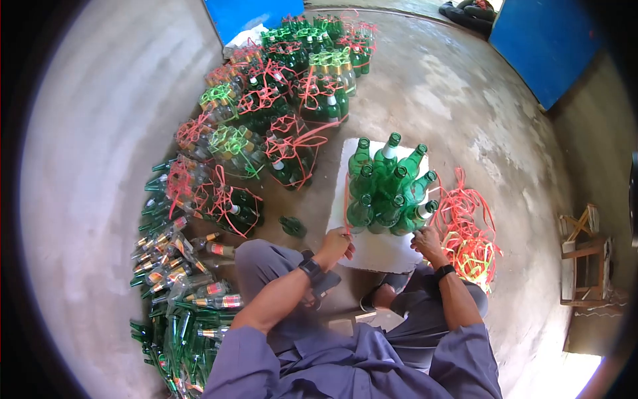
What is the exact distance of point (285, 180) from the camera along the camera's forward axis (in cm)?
83.4

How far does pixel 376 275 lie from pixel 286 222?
471 mm

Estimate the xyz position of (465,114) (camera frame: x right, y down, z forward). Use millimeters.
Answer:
(851, -550, 1032)

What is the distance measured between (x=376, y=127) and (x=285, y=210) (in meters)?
0.627

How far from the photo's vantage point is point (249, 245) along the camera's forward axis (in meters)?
0.419

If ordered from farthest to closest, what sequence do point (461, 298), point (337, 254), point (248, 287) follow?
point (337, 254) > point (248, 287) > point (461, 298)

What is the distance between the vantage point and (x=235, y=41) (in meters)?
1.077

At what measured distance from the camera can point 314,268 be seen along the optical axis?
0.431m

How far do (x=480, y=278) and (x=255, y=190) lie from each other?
1105 mm

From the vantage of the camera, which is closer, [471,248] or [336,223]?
[336,223]

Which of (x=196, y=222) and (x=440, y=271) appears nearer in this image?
(x=440, y=271)

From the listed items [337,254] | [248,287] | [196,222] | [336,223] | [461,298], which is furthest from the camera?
[196,222]

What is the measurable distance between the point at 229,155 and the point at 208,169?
0.198m

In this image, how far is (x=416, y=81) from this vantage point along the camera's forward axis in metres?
1.135

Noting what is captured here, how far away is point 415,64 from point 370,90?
1.653 ft

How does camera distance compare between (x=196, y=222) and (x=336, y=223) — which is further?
(x=196, y=222)

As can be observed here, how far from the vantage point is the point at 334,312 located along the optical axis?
0.764 m

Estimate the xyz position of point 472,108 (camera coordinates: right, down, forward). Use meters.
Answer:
(0.938, -0.612, 1.045)

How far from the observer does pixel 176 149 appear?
100.1 cm

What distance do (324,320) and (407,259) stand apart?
16.55 inches

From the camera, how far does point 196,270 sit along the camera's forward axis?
0.815 m

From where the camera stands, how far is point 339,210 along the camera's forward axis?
0.643 meters

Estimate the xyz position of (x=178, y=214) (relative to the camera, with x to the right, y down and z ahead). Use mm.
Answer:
(-837, 79, 875)
